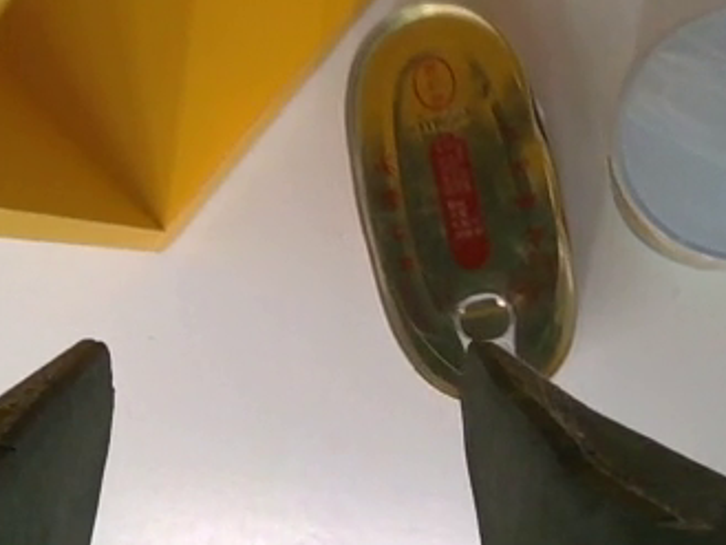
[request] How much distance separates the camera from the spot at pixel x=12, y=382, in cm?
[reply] Approximately 40.9 cm.
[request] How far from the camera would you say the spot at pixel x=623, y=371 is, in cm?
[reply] I'd say 33.7 cm.
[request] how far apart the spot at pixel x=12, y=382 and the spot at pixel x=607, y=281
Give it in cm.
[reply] ~27.8 cm
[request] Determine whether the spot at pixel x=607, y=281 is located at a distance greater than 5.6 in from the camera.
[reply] yes
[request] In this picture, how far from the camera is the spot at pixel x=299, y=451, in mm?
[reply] Depth: 370 mm.
